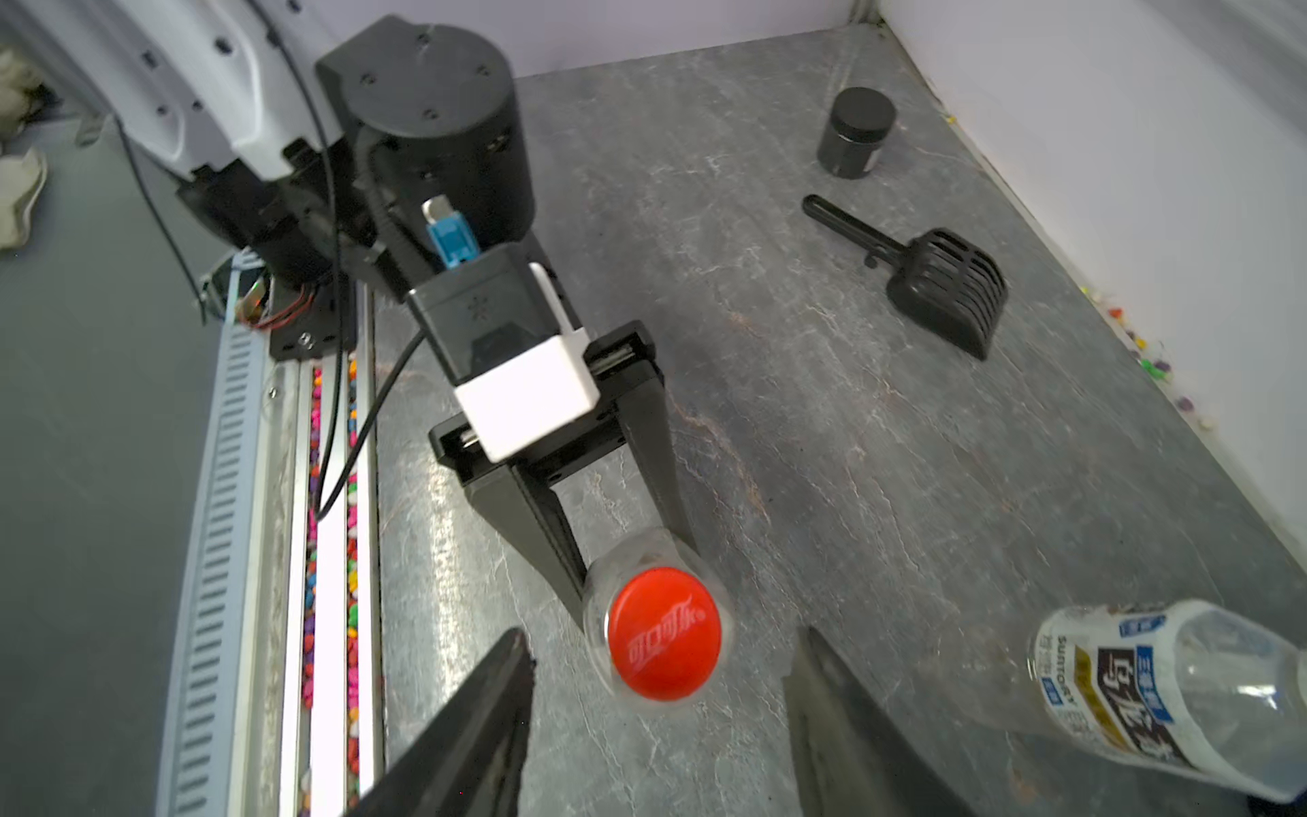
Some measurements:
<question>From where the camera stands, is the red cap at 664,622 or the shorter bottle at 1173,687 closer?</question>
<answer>The red cap at 664,622 and the shorter bottle at 1173,687 differ in depth, and the closer of them is the red cap.</answer>
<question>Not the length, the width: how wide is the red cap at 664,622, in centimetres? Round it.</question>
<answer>The red cap at 664,622 is approximately 3 centimetres in width.</answer>
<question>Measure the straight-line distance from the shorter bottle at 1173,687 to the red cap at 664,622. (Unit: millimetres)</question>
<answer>The distance from the shorter bottle at 1173,687 to the red cap at 664,622 is 216 millimetres.</answer>
